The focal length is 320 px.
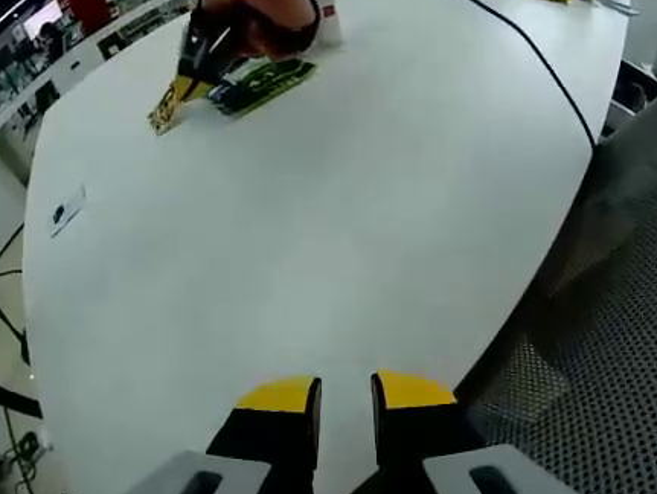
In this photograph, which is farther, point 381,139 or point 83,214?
point 83,214

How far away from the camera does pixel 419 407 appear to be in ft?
0.276

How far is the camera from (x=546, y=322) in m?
0.146

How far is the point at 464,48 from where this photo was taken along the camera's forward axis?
32.1 cm

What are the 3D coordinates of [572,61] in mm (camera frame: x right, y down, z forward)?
(328, -246, 286)

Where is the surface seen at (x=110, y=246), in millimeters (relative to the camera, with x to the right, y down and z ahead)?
(-193, 2, 239)

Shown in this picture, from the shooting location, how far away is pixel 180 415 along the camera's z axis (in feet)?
0.507

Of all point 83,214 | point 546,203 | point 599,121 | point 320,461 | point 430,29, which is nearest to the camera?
point 320,461

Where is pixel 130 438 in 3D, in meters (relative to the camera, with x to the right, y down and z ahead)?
(-0.125, 0.122, 0.148)

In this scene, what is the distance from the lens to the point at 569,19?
0.389 m

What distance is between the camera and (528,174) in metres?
0.200

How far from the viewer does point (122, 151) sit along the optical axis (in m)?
0.324

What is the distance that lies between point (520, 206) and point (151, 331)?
26.1 cm

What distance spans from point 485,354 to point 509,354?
1.4 cm

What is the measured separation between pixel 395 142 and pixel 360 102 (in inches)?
2.71

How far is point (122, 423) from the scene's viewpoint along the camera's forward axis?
15.4 centimetres

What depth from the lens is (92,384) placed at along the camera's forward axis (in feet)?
0.558

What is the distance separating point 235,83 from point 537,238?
1.178 feet

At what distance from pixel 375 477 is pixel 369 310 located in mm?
90

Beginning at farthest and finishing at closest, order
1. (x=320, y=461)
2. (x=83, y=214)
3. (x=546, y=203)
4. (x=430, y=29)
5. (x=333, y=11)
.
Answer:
(x=430, y=29) → (x=333, y=11) → (x=83, y=214) → (x=546, y=203) → (x=320, y=461)

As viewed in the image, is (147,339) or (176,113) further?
(176,113)

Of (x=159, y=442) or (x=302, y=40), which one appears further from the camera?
(x=302, y=40)

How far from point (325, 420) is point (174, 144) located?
11.71 inches
